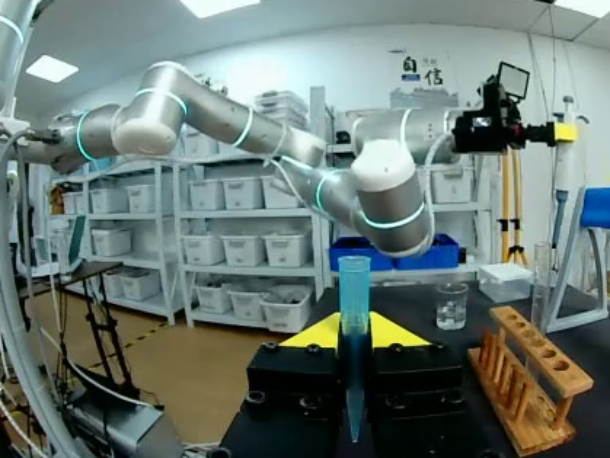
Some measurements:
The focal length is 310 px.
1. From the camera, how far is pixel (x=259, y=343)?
Depth: 210.6 cm.
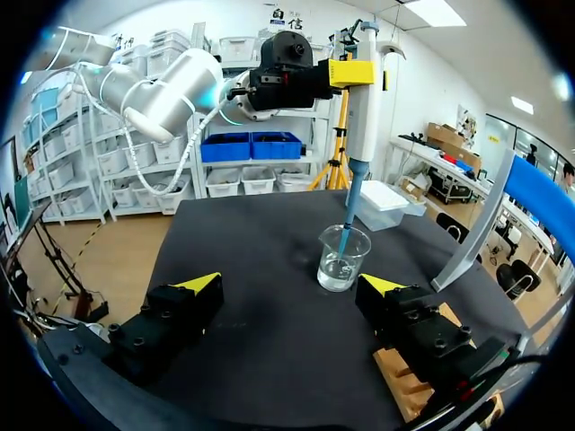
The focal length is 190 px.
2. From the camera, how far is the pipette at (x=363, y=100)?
Depth: 14.1 cm.
